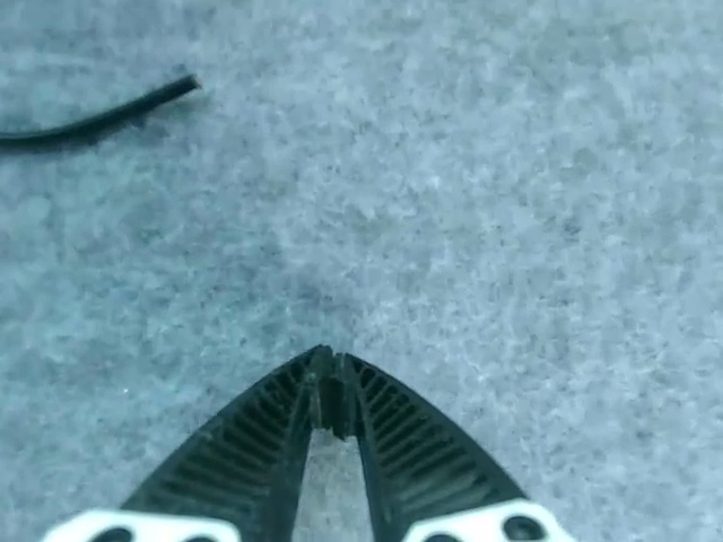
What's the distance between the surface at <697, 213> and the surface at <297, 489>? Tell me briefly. I get 117 mm.
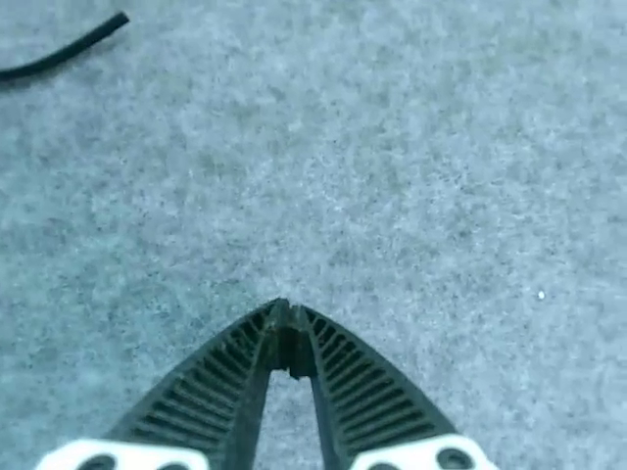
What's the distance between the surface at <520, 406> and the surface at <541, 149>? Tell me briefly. I get 83 mm.
